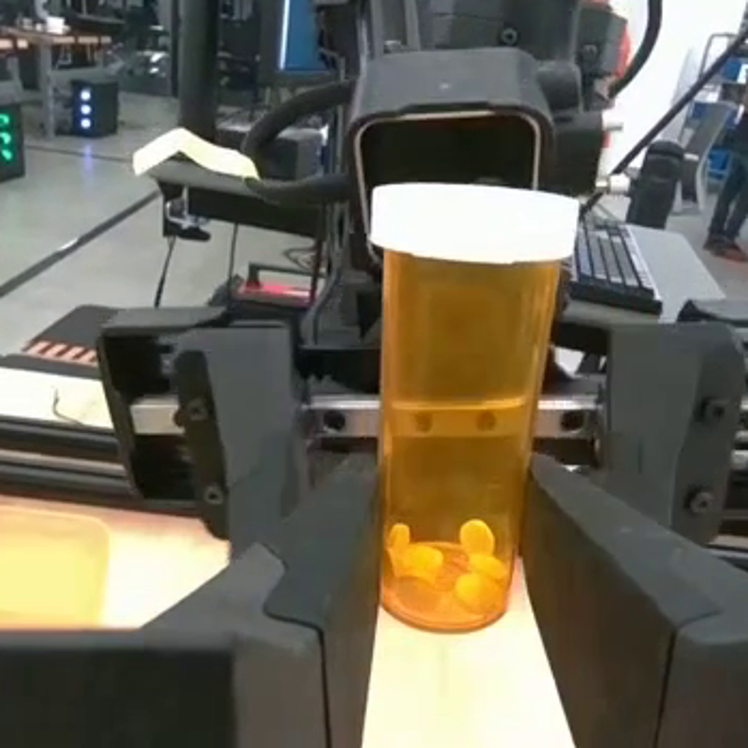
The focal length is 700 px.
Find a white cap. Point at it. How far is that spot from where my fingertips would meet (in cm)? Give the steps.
Where the fingertips would meet: at (454, 490), depth ≈ 11.0 cm
White cap: at (466, 223), depth ≈ 7.8 cm
Ahead = object depth - fingertip depth = 7.8 - 11.0 = -3.2 cm
Right of the fingertips ≈ -0.2 cm
Down from the fingertips ≈ -3.5 cm
Distance = sqrt(ahead^2 + right^2 + down^2) = sqrt((-3.2)^2 + (-0.2)^2 + (-3.5)^2) = 4.7 cm
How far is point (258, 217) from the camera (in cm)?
89.8
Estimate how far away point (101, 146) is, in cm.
519.5
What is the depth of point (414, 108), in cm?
14.6
